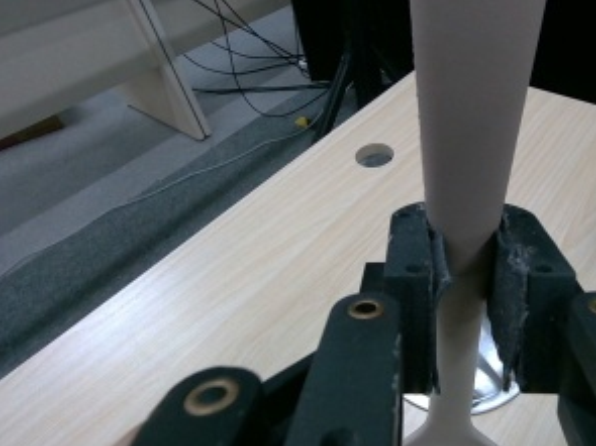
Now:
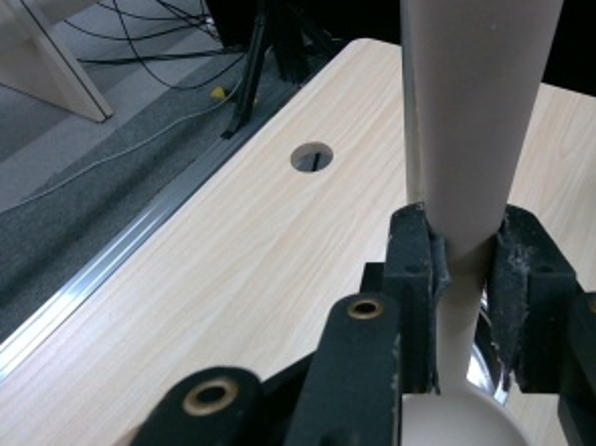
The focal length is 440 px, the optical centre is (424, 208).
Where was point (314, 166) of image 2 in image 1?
[375, 162]
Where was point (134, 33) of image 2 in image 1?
[239, 68]
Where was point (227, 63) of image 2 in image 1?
[312, 96]
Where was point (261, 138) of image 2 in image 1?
[332, 137]
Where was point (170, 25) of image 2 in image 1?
[270, 62]
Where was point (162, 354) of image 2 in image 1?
[224, 301]
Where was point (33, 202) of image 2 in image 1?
[137, 203]
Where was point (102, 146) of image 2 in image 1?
[198, 160]
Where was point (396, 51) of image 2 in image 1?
hidden
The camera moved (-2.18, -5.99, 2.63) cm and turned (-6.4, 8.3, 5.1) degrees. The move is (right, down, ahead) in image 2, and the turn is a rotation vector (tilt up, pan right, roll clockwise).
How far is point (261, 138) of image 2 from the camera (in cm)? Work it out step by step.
Match in image 1: (332, 137)
Lens distortion: small
Without the rotation = (332, 137) rotated by (6.4, -8.3, -5.1) degrees = (251, 93)
Shift in y = 93 - 138 = -45 px
Pixels from centre = 93 - 208 = -115 px
Depth = (focal length · move down - pixels from centre · move ahead) / shift = (440 · (-5.99) - (-115) · 2.63) / (-45) = (-2635.6 - (-302.45)) / (-45) = -2333.15 / (-45) = 51.8 cm
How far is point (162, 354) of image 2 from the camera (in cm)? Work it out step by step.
Match in image 1: (224, 301)
Lens distortion: small
Without the rotation = (224, 301) rotated by (6.4, -8.3, -5.1) degrees = (154, 277)
Shift in y = 277 - 354 = -77 px
Pixels from centre = 277 - 208 = 69 px
Depth = (focal length · move down - pixels from centre · move ahead) / shift = (440 · (-5.99) - 69 · 2.63) / (-77) = (-2635.6 - 181.47) / (-77) = -2817.07 / (-77) = 36.6 cm
